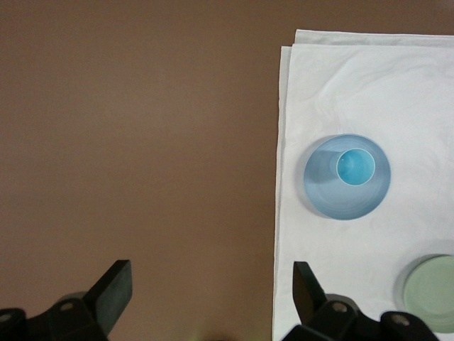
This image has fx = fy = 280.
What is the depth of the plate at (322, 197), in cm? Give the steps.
Physical size ≈ 19.7 cm
Opposite edges: (302, 177), (390, 177)
Size in the image = 390 − 302 = 88 px
Distance from the camera = focal length × physical size / size in the image = 280 × 19.7 / 88 = 62.7 cm
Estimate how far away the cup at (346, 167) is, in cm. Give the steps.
Physical size ≈ 9.2 cm
Opposite edges: (330, 167), (374, 167)
Size in the image = 374 − 330 = 44 px
Distance from the camera = focal length × physical size / size in the image = 280 × 9.2 / 44 = 58.5 cm
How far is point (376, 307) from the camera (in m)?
0.680
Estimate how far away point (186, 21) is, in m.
0.608
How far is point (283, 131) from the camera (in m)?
0.631
